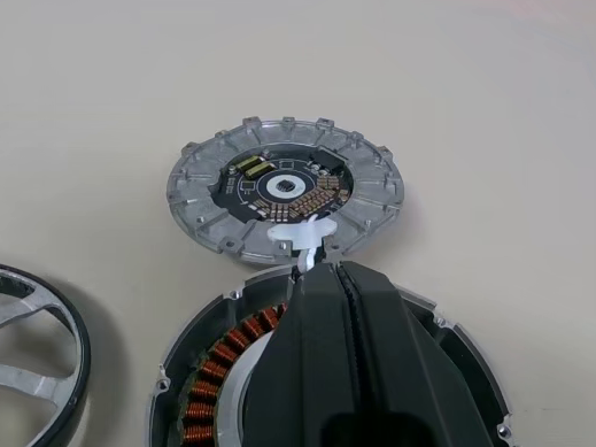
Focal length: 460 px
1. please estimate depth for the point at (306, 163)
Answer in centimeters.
I'd say 19.5 centimeters.
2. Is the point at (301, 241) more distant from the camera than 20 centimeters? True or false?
False.
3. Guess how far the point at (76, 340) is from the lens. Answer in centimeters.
Its depth is about 13.8 centimeters.
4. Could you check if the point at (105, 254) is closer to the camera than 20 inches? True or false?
True.
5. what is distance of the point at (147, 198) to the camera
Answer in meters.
0.200 meters or so.
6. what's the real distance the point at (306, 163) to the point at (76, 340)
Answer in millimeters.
I'd say 110 millimeters.
